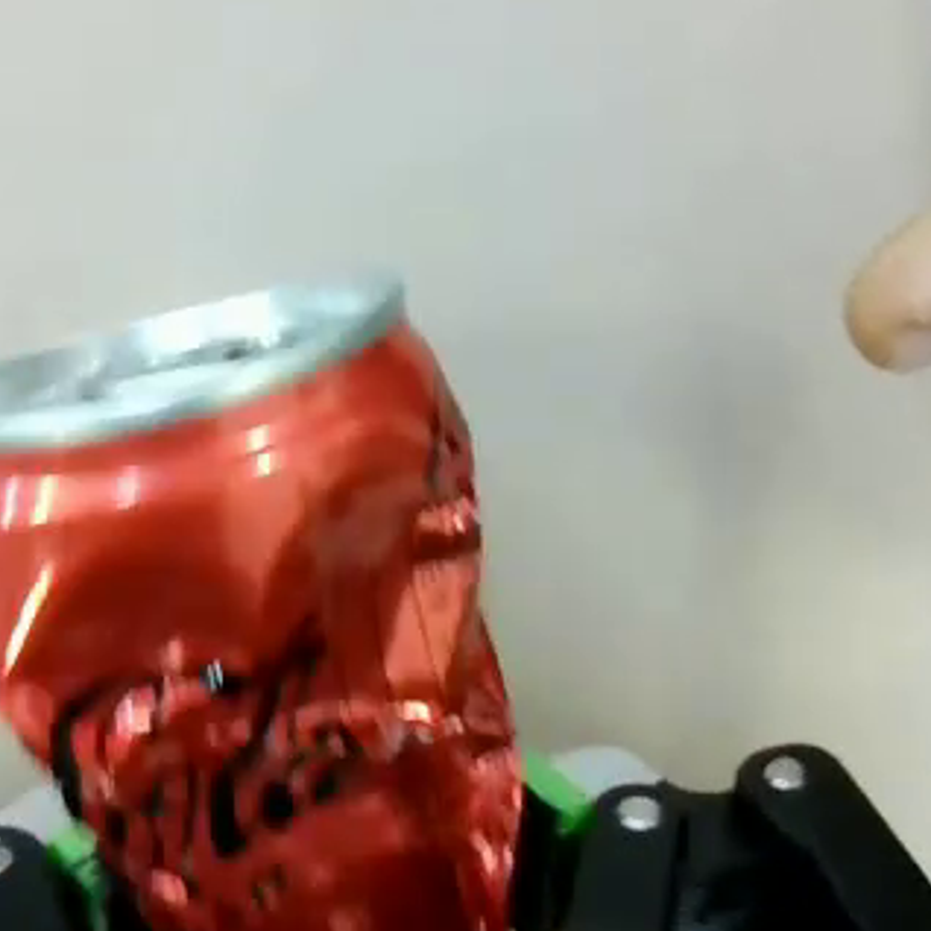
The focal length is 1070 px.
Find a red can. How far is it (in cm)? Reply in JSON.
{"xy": [203, 513], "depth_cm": 9.9}
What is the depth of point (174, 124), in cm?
17.2
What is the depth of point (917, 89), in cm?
16.8
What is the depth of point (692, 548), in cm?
16.2
